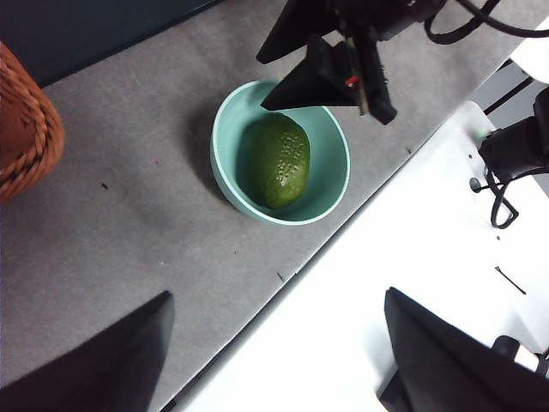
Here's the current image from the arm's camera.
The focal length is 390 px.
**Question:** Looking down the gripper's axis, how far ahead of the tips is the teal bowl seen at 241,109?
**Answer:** about 229 mm

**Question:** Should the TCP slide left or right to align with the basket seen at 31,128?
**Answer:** left

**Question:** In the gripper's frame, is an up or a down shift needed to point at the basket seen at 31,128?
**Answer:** up

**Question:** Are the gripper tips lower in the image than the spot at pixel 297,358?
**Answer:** no

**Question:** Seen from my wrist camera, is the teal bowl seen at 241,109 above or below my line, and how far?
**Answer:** up 33 mm

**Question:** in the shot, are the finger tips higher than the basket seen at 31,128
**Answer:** no

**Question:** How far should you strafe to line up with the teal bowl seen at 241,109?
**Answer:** left 34 mm

